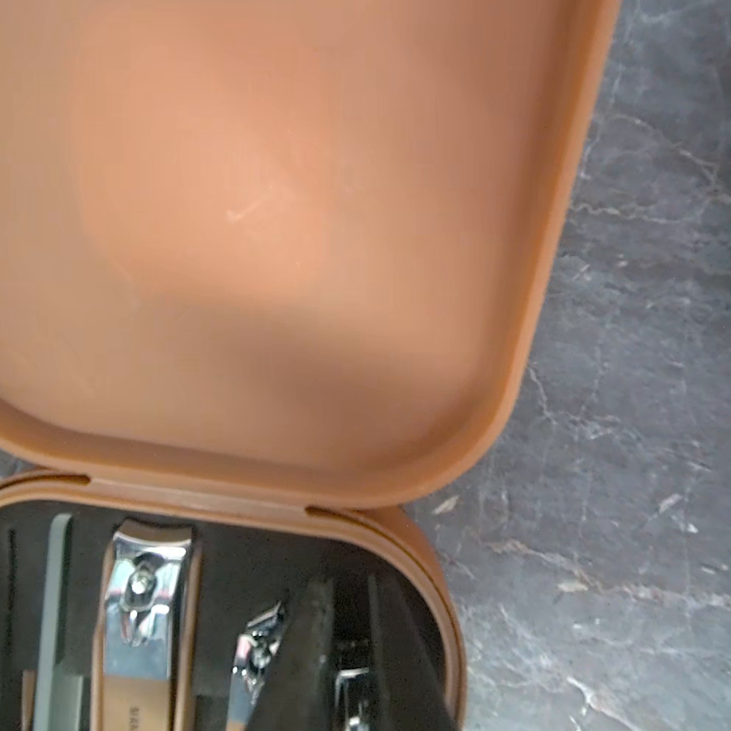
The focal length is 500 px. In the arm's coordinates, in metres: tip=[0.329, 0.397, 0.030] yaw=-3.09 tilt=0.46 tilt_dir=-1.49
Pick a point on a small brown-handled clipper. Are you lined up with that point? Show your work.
Small brown-handled clipper: pixel (152, 565)
Where the gripper would land: (356, 613)
Gap right in the image: about -0.039 m
Gap up in the image: about 0.009 m
Image right, in the arm's axes = (cos(yaw), sin(yaw)) = (cos(-3.09), sin(-3.09)) = (-0.999, -0.052)
Image up, in the arm's axes = (-sin(yaw), cos(yaw)) = (0.052, -0.999)
Move = gap right * image right + gap up * image up = -0.039 * (-0.999, -0.052) + 0.009 * (0.052, -0.999) = (0.039, -0.007) m
New position = tip + move = (0.329, 0.397) + (0.039, -0.007) = (0.368, 0.390) m
Length of the move = sqrt(0.039^2 + (-0.007)^2) = 0.040 m
Lined up (within 0.02 m)? 0.040 >= 0.02, so no
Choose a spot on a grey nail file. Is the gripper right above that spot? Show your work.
Grey nail file: pixel (59, 693)
Where the gripper would land: (356, 613)
Gap right in the image: about -0.060 m
Gap up in the image: about -0.018 m
Image right, in the arm's axes = (cos(yaw), sin(yaw)) = (cos(-3.09), sin(-3.09)) = (-0.999, -0.052)
Image up, in the arm's axes = (-sin(yaw), cos(yaw)) = (0.052, -0.999)
Move = gap right * image right + gap up * image up = -0.060 * (-0.999, -0.052) + (-0.018) * (0.052, -0.999) = (0.059, 0.021) m
New position = tip + move = (0.329, 0.397) + (0.059, 0.021) = (0.388, 0.418) m
Length of the move = sqrt(0.059^2 + 0.021^2) = 0.063 m
Lined up (within 0.02 m)? 0.063 >= 0.02, so no
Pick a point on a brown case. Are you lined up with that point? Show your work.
Brown case: pixel (206, 139)
Where the gripper would land: (356, 613)
Gap right in the image: about -0.025 m
Gap up in the image: about 0.078 m
Image right, in the arm's axes = (cos(yaw), sin(yaw)) = (cos(-3.09), sin(-3.09)) = (-0.999, -0.052)
Image up, in the arm's axes = (-sin(yaw), cos(yaw)) = (0.052, -0.999)
Move = gap right * image right + gap up * image up = -0.025 * (-0.999, -0.052) + 0.078 * (0.052, -0.999) = (0.029, -0.077) m
New position = tip + move = (0.329, 0.397) + (0.029, -0.077) = (0.358, 0.320) m
Length of the move = sqrt(0.029^2 + (-0.077)^2) = 0.082 m
Lined up (within 0.02 m)? 0.082 >= 0.02, so no
